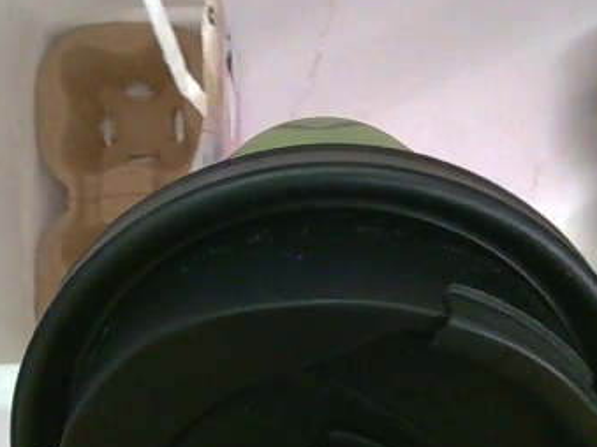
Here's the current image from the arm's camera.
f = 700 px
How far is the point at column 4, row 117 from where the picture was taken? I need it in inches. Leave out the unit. 15.2
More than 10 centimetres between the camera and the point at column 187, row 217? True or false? False.
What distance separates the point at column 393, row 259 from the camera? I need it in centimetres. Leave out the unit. 8.0
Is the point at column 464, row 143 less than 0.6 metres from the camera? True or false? True.
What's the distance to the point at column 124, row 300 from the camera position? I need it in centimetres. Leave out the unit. 9.0
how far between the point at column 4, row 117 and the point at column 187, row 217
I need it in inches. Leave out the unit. 13.3
